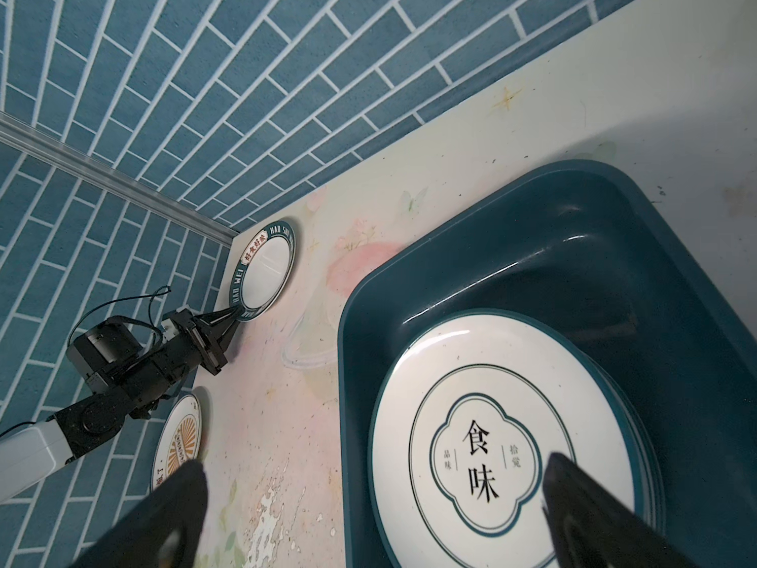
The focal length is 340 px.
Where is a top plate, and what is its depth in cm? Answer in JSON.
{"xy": [490, 397], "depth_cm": 23.9}
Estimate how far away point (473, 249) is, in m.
0.296
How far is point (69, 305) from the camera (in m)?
0.623
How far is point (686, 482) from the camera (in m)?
0.194
